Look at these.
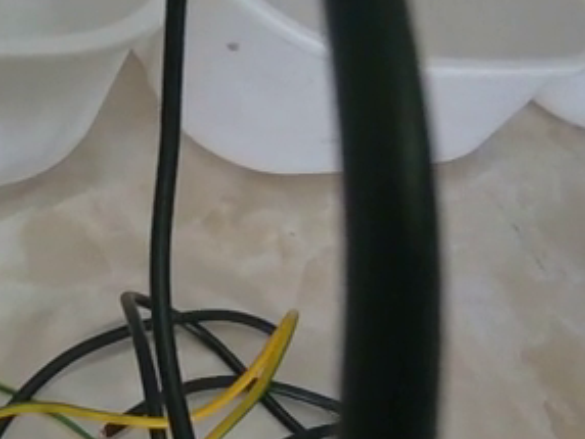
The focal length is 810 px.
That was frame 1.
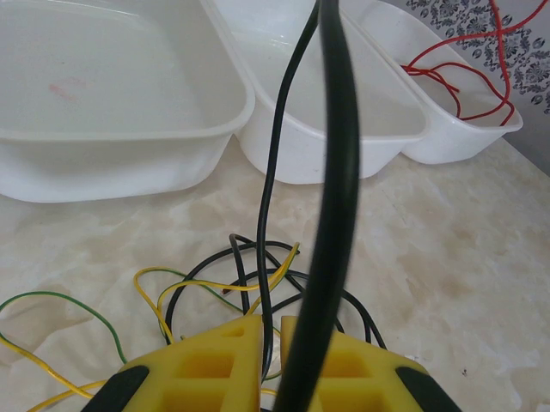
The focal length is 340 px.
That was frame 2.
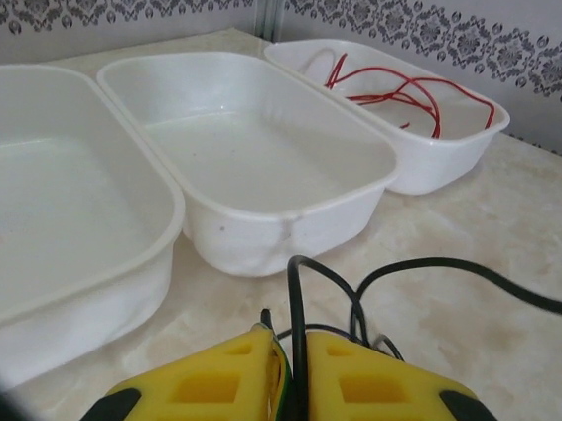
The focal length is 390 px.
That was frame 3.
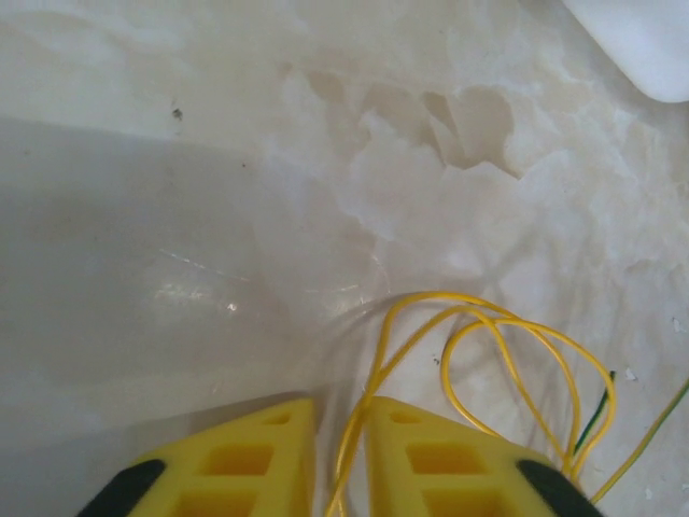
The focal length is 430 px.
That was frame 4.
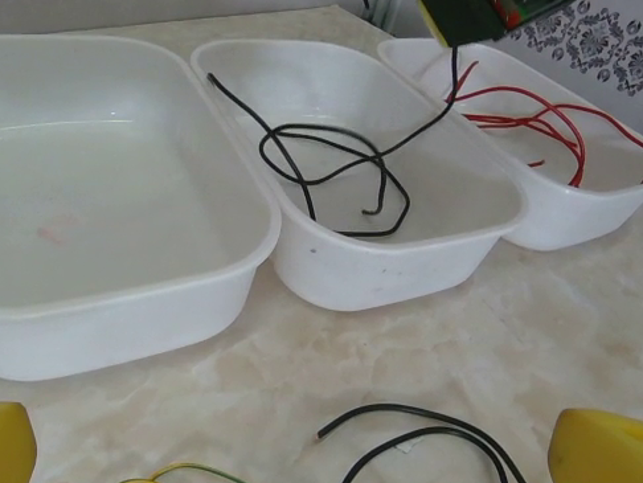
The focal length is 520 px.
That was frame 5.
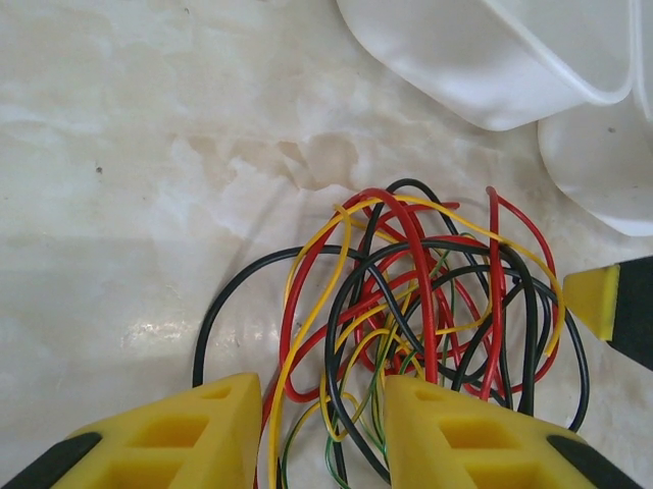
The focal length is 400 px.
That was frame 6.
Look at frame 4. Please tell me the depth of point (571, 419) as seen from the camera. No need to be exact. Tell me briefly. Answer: Looks like 15 centimeters.
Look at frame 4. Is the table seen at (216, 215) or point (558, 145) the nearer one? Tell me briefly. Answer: Should be the table seen at (216, 215).
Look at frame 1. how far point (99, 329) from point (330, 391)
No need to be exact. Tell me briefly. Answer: Close to 7 centimeters.
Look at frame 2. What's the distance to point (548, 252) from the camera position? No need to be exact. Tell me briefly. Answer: Somewhere near 35 centimeters.
